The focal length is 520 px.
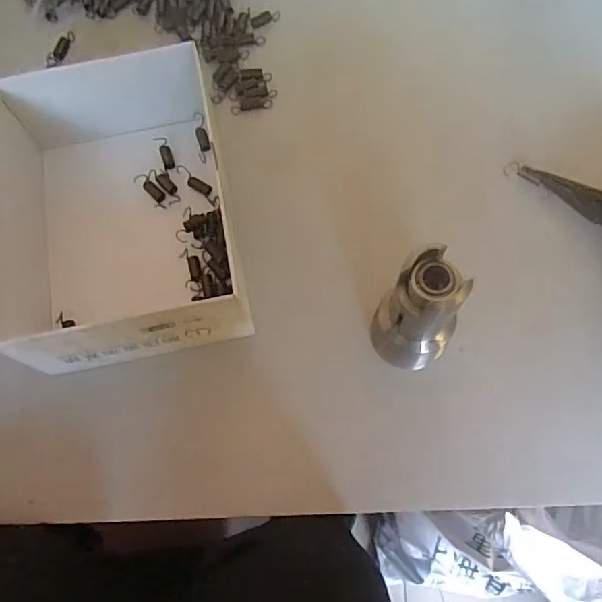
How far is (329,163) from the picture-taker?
1.223ft

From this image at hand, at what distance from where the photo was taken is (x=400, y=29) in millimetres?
428

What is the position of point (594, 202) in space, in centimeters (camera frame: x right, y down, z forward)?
(19.2, -6.4, 34.5)

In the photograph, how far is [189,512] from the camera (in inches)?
12.36

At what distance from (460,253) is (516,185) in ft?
0.215

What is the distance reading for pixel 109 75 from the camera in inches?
13.77

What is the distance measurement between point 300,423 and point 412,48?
30.3 cm

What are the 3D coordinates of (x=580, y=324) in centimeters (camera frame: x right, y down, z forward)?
(17.5, 1.5, 32.7)

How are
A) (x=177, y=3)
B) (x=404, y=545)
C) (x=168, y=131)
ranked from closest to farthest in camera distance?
(x=168, y=131) → (x=177, y=3) → (x=404, y=545)

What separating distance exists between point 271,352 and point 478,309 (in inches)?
5.44

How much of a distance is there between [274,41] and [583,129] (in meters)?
0.240

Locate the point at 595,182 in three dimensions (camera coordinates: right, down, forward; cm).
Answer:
(20.7, -8.3, 37.0)

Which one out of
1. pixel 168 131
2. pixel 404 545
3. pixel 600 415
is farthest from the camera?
pixel 404 545

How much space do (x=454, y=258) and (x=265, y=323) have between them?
0.132m

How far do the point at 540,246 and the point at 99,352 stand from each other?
287 mm

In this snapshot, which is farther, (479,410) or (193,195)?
(193,195)

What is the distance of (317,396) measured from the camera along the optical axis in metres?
0.336

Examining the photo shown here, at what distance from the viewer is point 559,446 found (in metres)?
0.309

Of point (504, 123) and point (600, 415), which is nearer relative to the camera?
point (600, 415)

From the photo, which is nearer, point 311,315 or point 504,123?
point 311,315

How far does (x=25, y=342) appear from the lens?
28.2 centimetres

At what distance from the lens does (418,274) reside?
25.8 cm

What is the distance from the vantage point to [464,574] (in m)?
0.581
